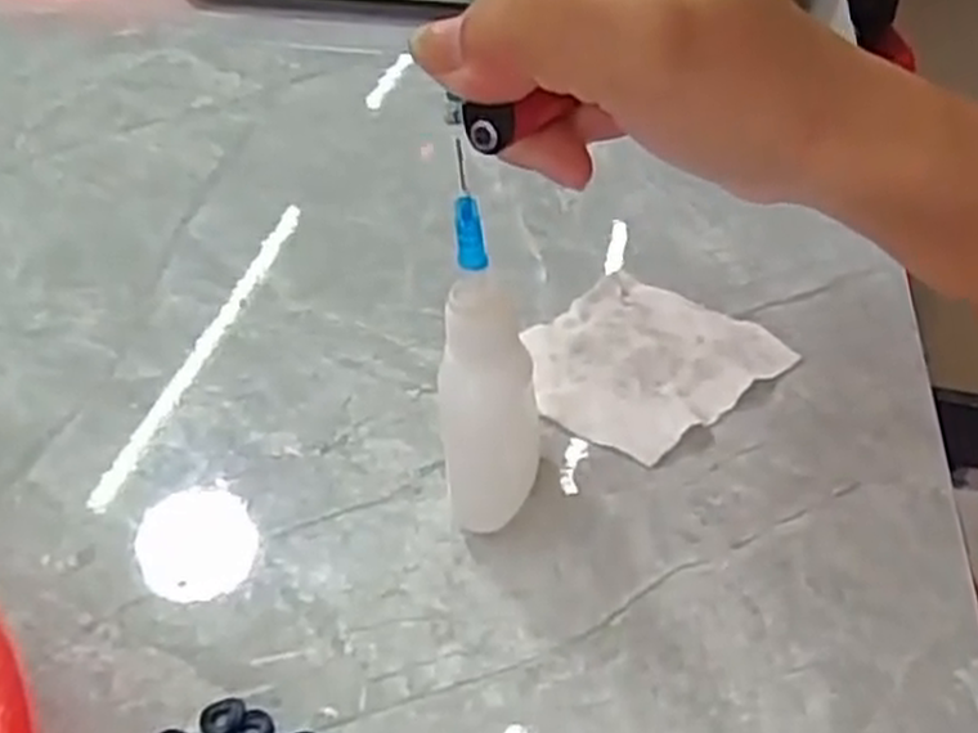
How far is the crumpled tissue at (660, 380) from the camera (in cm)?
30.2
